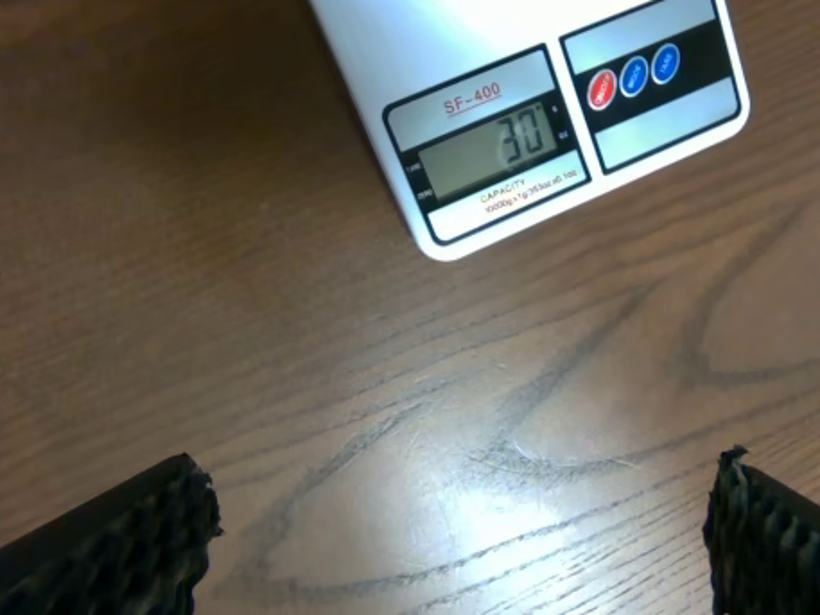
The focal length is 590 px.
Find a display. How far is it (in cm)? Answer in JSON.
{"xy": [506, 142], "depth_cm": 22.2}
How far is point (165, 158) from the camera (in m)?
0.217
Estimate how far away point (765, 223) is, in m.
0.264
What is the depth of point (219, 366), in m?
0.226
